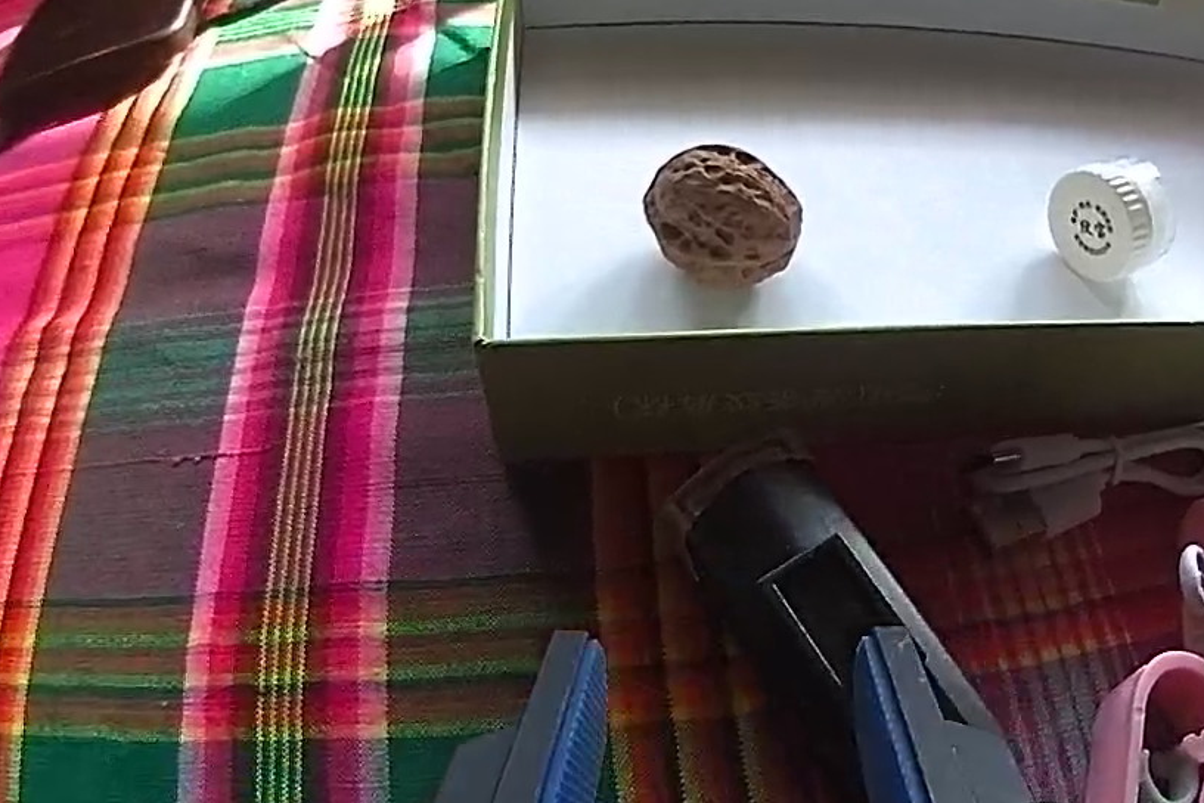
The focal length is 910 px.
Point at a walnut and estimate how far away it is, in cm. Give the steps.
Pixel: (722, 210)
Opposite edges: (667, 162), (777, 272)
Span in pixels = sqrt((777 - 667)^2 + (272 - 162)^2) = 156 px
True span ≈ 3.1 cm
Depth = focal length * true span / span in pixels = 910 * 3.1 / 156 = 18.1 cm
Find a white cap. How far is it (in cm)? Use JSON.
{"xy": [1107, 210], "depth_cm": 18.8}
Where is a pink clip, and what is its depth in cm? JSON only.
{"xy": [1172, 690], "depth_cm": 13.4}
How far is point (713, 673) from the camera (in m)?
0.15
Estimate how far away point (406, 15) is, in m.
0.24
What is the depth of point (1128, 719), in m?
0.13
